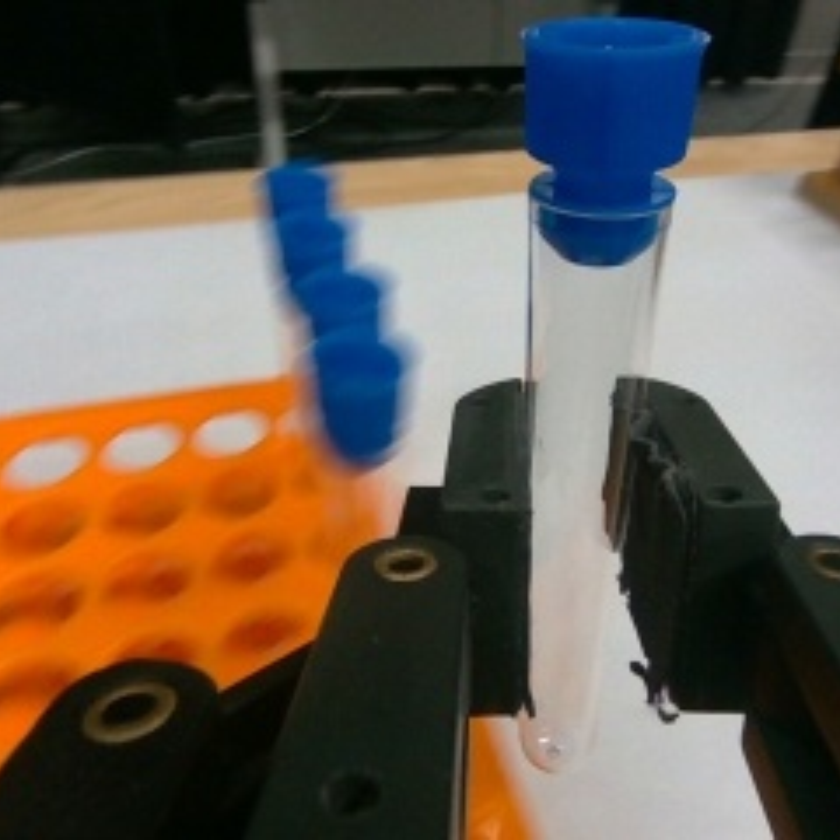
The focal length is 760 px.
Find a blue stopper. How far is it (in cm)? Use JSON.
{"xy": [358, 358], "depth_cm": 11.8}
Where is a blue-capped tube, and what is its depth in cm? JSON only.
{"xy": [610, 64], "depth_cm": 5.6}
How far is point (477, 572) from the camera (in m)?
0.076
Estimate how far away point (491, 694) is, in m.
0.083
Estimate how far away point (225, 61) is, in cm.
196.5
